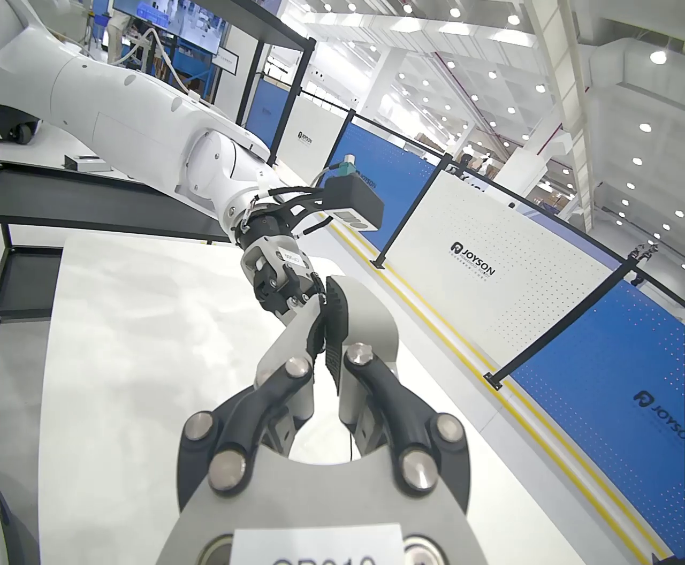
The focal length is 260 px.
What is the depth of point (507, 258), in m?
1.323
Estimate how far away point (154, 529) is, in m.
0.203
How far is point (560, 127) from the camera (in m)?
3.978
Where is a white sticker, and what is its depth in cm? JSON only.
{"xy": [377, 544], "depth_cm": 4.8}
